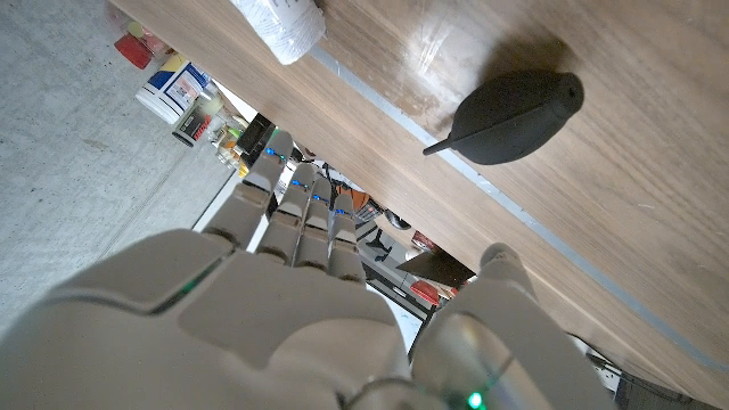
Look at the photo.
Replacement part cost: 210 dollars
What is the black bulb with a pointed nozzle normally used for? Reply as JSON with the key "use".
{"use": "blowing puffs of air to clear away dust"}
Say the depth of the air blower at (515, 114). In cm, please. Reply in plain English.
13.9 cm, roughly.
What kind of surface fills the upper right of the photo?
A wood-grain tabletop
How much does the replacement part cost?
210 dollars
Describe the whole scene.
A pale robotic hand with small blue and green lights reaches in from the bottom of the view beside a wooden surface. A black bulb with a narrow tip and part of a whitish wrapped object rest on the wood, near a grey strip running across it. Beyond the edge are a plain grey floor and a clutter of containers and other items.
